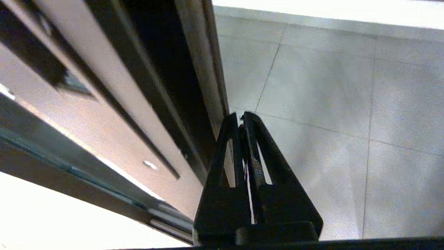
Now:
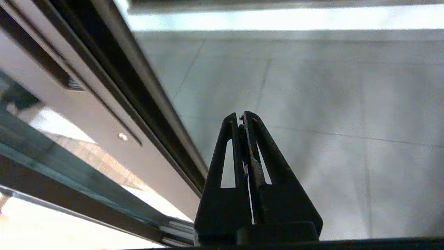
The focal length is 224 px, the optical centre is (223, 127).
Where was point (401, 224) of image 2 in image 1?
[395, 228]
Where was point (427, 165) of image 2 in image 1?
[429, 173]
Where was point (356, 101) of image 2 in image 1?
[365, 99]
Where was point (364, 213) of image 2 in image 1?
[359, 215]
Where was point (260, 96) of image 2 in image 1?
[265, 83]
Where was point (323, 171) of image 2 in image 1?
[322, 169]
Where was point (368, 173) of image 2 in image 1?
[368, 175]
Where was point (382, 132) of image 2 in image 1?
[388, 134]
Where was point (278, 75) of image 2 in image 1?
[286, 63]
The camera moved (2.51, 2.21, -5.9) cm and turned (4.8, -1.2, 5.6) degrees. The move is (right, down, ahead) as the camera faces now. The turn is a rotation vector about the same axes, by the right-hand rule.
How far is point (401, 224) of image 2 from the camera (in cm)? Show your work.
Same point in image 1: (395, 228)
Lens distortion: small
Without the rotation = (395, 228) rotated by (-4.8, 1.2, -5.6) degrees = (420, 235)
Parallax in x = 420 − 401 = 19 px
Pixels from centre = 420 − 223 = 197 px
Depth = (focal length × move right − pixels from centre × move ahead) / parallax = (224 × 2.51 − 197 × (-5.9)) / 19 = (562.24 − (-1162.3)) / 19 = 1724.54 / 19 = 90.8 cm
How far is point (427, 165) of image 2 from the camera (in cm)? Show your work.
Same point in image 1: (429, 173)
Lens distortion: small
Without the rotation = (429, 173) rotated by (-4.8, 1.2, -5.6) degrees = (446, 173)
Parallax in x = 446 − 427 = 19 px
Pixels from centre = 446 − 223 = 223 px
Depth = (focal length × move right − pixels from centre × move ahead) / parallax = (224 × 2.51 − 223 × (-5.9)) / 19 = (562.24 − (-1315.7)) / 19 = 1877.94 / 19 = 98.8 cm
